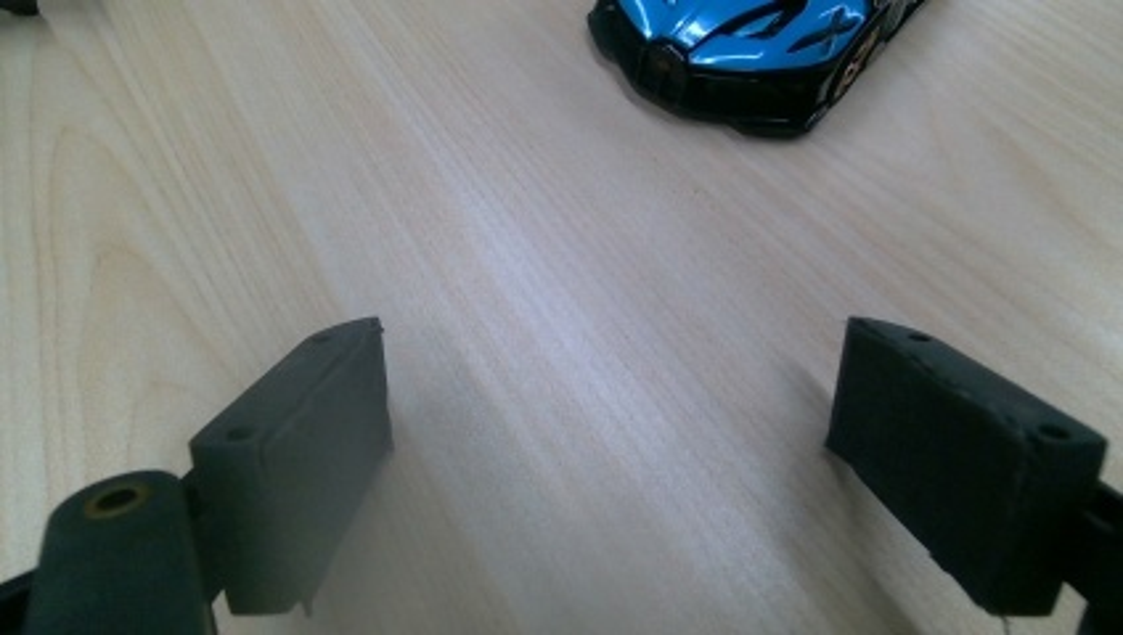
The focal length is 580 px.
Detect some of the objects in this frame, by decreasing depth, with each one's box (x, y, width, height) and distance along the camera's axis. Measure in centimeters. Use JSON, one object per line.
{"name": "blue toy car", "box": [588, 0, 336, 135], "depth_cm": 12.5}
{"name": "black object", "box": [826, 318, 297, 314], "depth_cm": 6.8}
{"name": "black object", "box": [0, 318, 392, 317], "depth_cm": 6.7}

